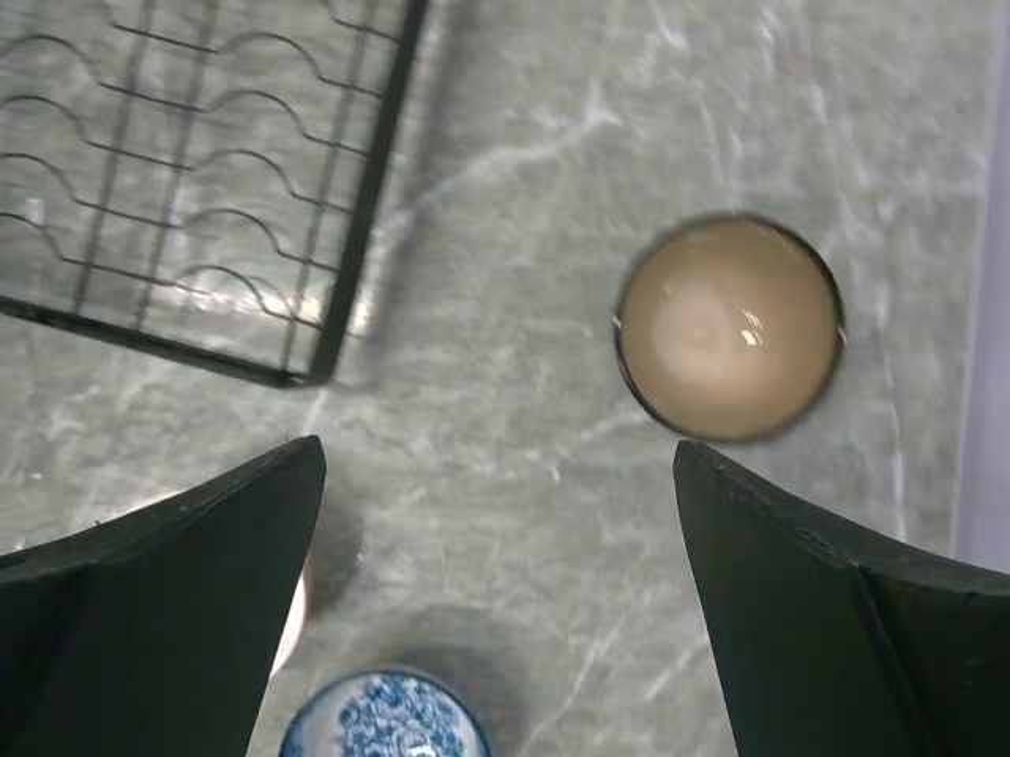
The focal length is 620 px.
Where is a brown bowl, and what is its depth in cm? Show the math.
Pixel: (729, 327)
Edge pixels: (713, 216), (745, 440)
Span in pixels = sqrt((745 - 713)**2 + (440 - 216)**2) = 226 px
Real span ~ 12.8 cm
Depth = focal length * real span / span in pixels = 620 * 12.8 / 226 = 35.1 cm
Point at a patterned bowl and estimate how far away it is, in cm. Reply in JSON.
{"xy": [382, 718], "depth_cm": 38.5}
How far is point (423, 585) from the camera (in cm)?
39.4
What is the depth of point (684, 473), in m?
0.14
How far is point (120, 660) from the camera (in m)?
0.07
